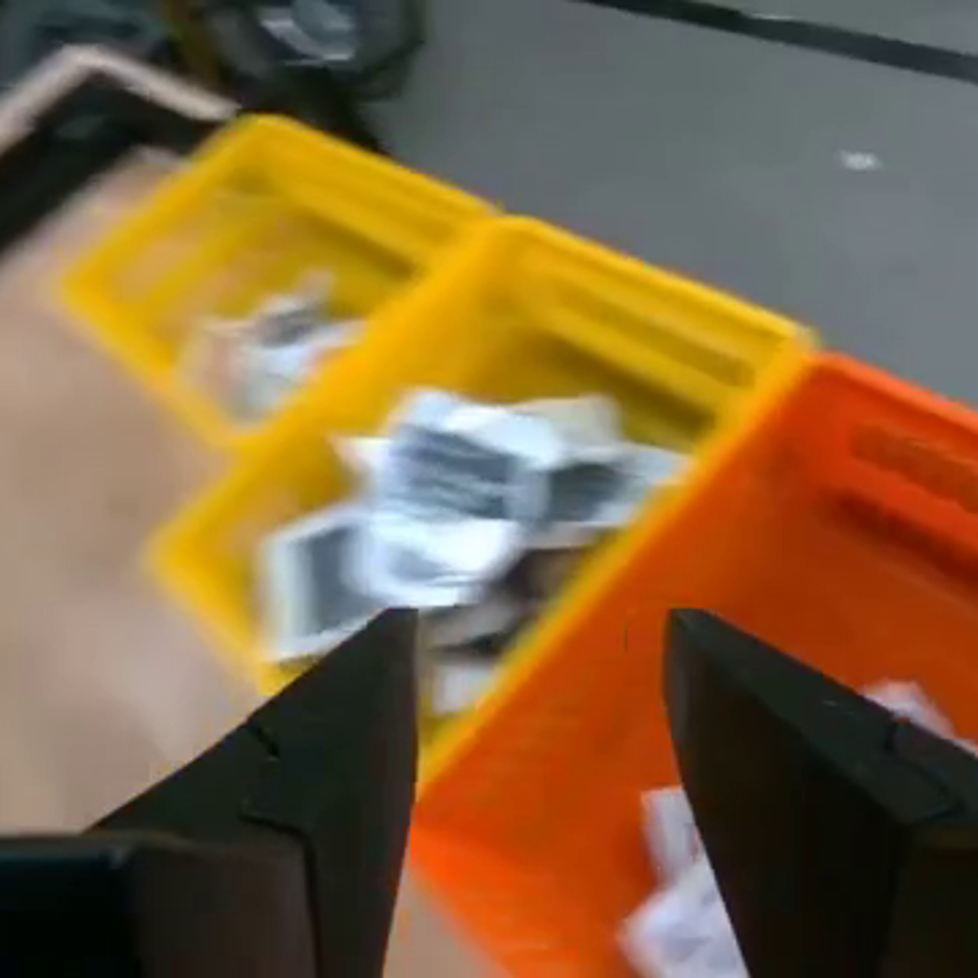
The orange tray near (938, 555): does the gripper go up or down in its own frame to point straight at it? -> You'd move down.
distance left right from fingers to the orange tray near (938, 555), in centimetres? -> My estimate is 10.7 cm right.
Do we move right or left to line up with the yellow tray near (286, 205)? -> Pretty sure it's left.
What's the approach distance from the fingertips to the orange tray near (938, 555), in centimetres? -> That'd be 10.4 cm.
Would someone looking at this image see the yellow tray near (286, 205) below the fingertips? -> No.
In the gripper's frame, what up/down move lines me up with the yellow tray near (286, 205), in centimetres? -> It's 3.7 cm up.
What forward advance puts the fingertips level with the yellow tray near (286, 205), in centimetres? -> Still 30.5 cm.
